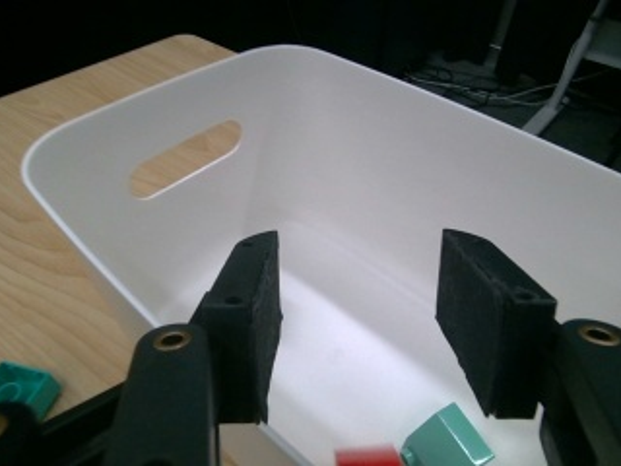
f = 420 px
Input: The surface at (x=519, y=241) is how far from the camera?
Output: Approx. 9.2 inches
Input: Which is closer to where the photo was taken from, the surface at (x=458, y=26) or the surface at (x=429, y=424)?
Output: The surface at (x=429, y=424)
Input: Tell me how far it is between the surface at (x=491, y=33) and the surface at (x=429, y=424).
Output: Approx. 87.5 inches
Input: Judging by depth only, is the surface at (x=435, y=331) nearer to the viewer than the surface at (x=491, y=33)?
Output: Yes
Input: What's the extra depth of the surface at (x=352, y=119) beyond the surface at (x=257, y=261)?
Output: Approx. 7.2 inches
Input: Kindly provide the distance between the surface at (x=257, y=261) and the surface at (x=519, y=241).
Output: Approx. 7.7 inches
